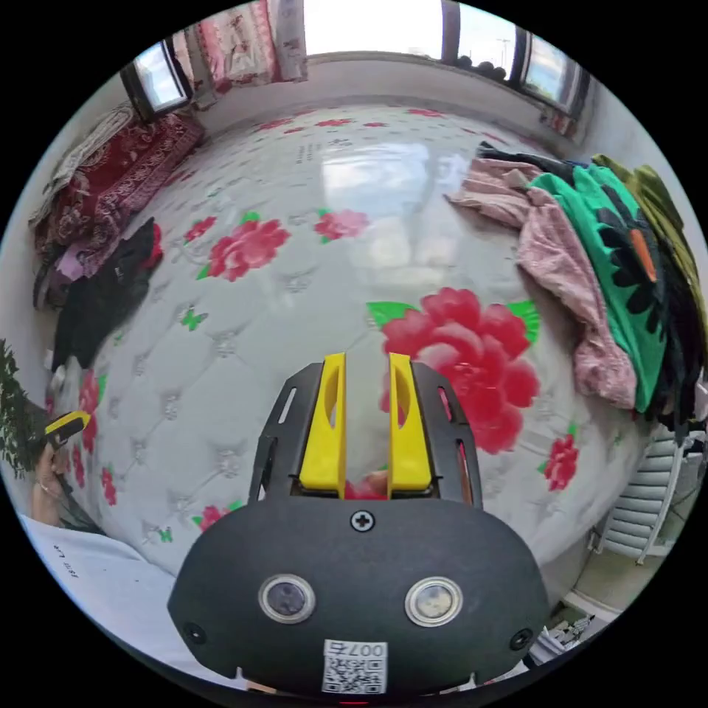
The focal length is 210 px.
(1) Tell me how far into the scene pixel (476, 316) sits, measured from the camera.
Solution: 0.214m
(2) Range to pixel (217, 422)?
Solution: 0.194m
(3) Tell me if pixel (238, 304) is nearer to the camera than 0.12m.
Solution: no
(4) Where along the depth axis is pixel (201, 498), counting from the camera?
Solution: 0.170m
(5) distance from camera to pixel (385, 308)?
Solution: 0.221m
(6) Compute the depth of pixel (226, 409) in camera coordinates.
Solution: 0.198m
(7) depth from camera for pixel (195, 499)
Solution: 0.169m
